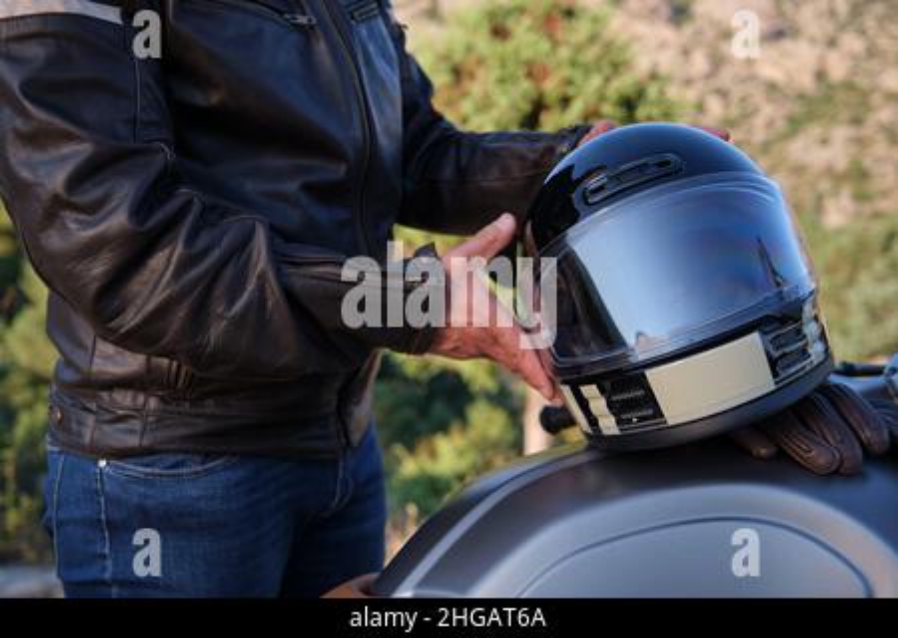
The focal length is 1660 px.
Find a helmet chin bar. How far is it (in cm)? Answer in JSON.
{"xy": [705, 387], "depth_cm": 138.6}
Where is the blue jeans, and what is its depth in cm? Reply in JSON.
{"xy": [216, 523], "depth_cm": 156.1}
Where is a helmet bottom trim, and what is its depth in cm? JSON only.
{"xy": [721, 419], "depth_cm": 138.1}
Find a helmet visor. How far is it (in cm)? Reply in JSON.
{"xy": [673, 270], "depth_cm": 139.3}
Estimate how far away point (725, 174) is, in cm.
145.7
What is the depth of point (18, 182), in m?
1.371
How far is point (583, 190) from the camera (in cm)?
145.9
